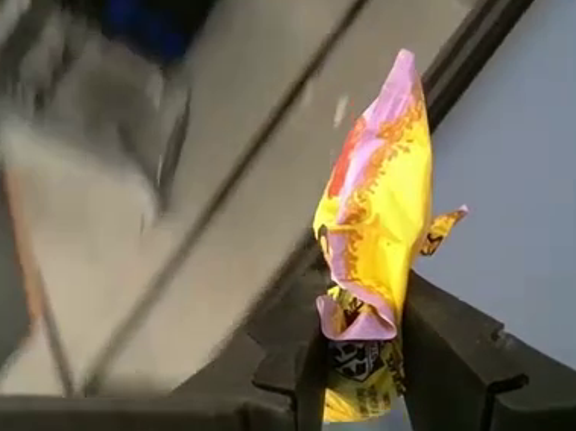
- From this vantage point, how far off is pixel (25,211)? A rough figure will do. Use a full sentence.
- Relative to the camera, pixel (25,211) sits at a depth of 2.8 metres.
- Need depth of pixel (433,6) from the camera. A rough figure will do. Use a full sentence.
- The z-distance from the camera to pixel (433,6) is 1.4 metres.
- Not the pixel distance, the real one: how far is pixel (227,140) from pixel (433,6)? A rough figure will do. Use a full sentence.
- The direct distance between pixel (227,140) and pixel (433,6) works out to 0.8 metres.
- Can you tell how far pixel (213,269) is from the camera? A rough figure will do. Use a full sentence.
- The depth at pixel (213,269) is 1.7 metres.
